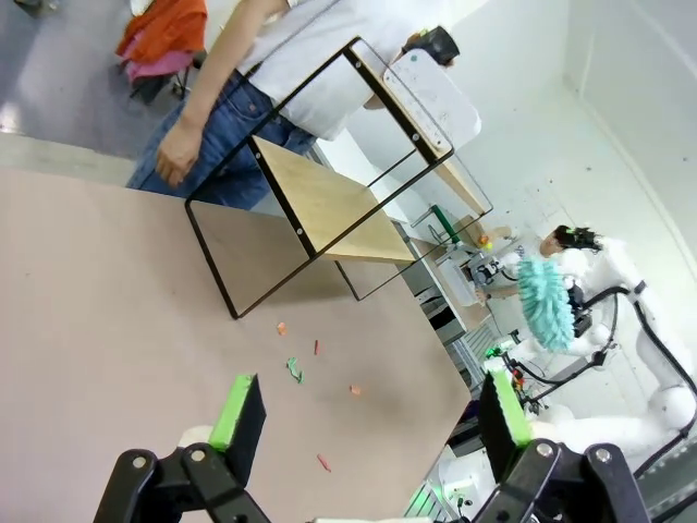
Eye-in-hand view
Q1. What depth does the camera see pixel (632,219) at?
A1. 104.4 in

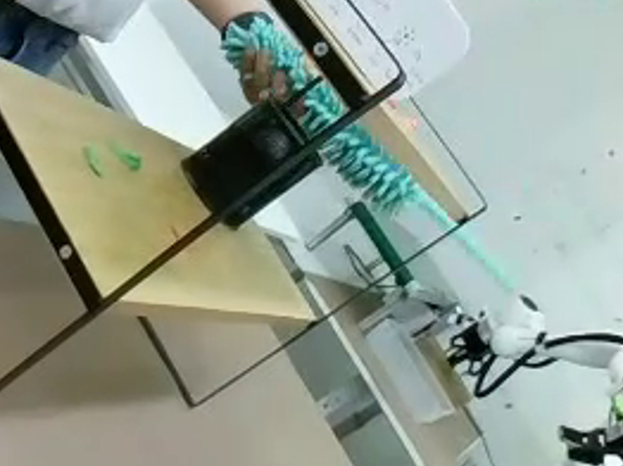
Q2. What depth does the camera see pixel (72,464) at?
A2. 25.0 in

